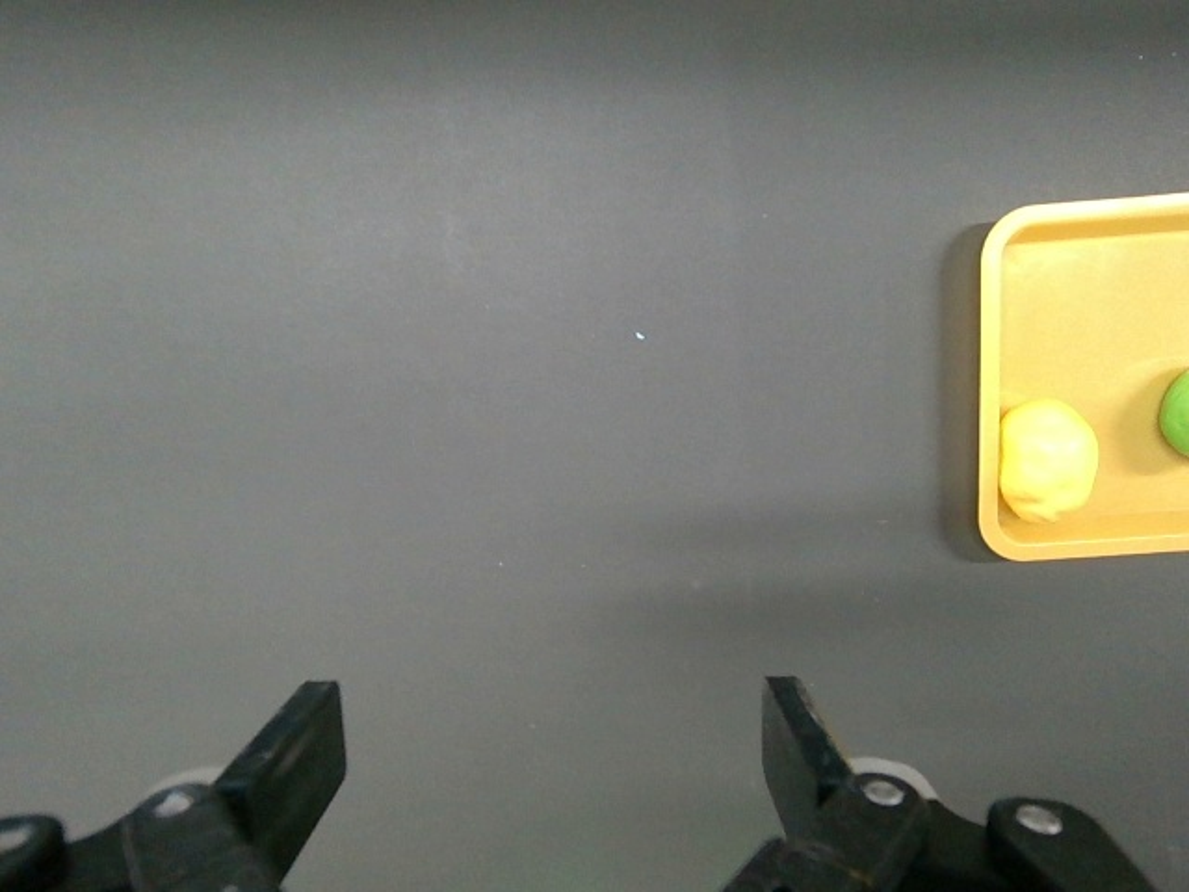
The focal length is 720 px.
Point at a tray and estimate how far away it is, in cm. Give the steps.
Location: (1084, 277)
Endpoints: (1083, 201), (1083, 556)
Size in the image = 556 − 201 = 355 px
True size ≈ 26.5 cm
Distance = focal length × true size / size in the image = 720 × 26.5 / 355 = 53.7 cm
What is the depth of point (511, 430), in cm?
57.3
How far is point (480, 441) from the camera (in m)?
0.575
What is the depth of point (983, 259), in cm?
51.8
